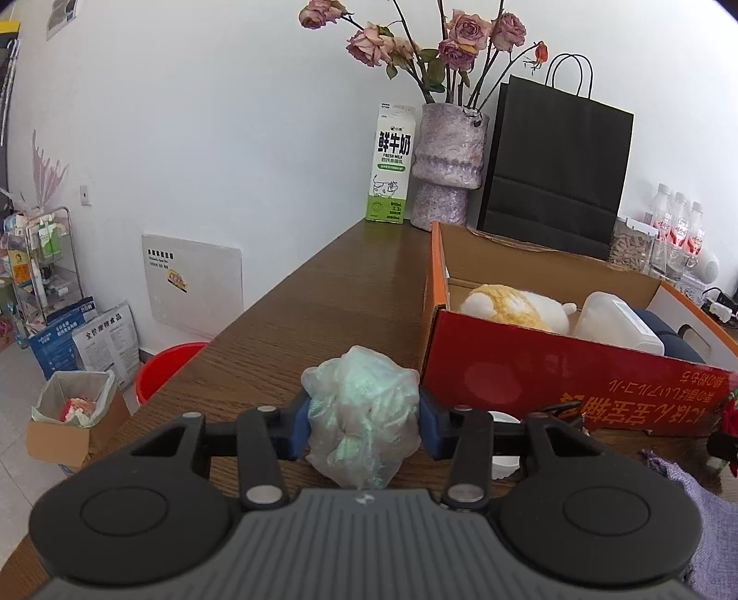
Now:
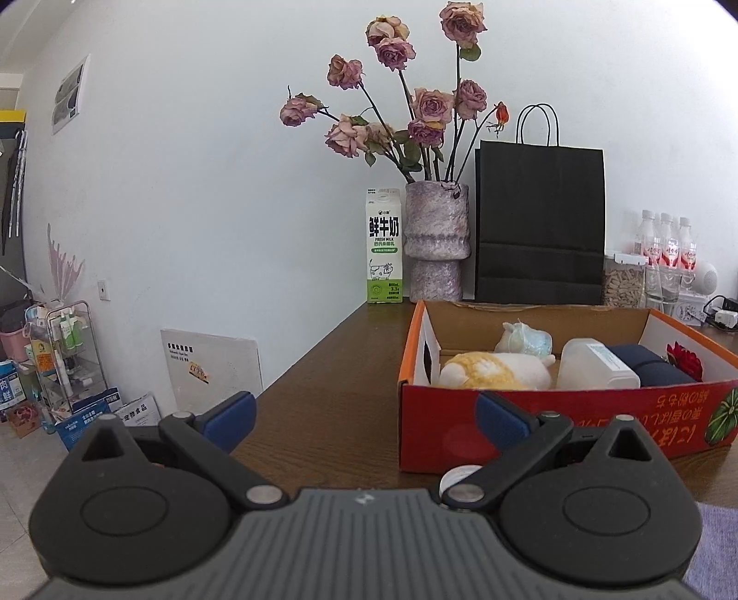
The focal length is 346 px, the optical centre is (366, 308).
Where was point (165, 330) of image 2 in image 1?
[147, 235]
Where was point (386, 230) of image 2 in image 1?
[396, 147]
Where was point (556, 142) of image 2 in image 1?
[587, 94]
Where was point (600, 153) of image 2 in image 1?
[630, 116]
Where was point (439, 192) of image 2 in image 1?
[459, 117]
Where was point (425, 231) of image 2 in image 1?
[438, 153]
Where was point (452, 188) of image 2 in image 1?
[474, 116]
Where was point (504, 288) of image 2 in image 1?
[512, 227]
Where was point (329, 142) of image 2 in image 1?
[350, 47]
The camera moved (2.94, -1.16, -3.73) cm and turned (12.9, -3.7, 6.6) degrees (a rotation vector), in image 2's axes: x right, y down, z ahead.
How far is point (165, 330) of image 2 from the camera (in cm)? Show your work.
In image 1: (147, 235)
Lens distortion: too large to triangulate
Depth ~ 107.6 cm
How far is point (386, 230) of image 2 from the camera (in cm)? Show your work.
In image 1: (396, 147)
Lens distortion: too large to triangulate
Depth ~ 68.8 cm
